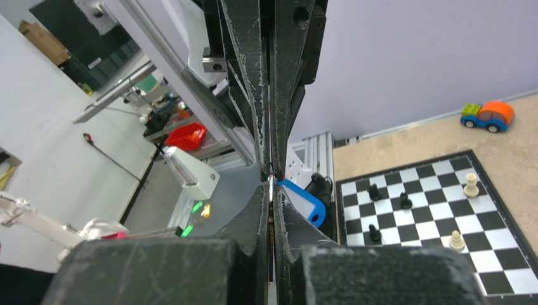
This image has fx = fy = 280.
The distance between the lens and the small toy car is 0.627 m.
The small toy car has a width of 0.064 m.
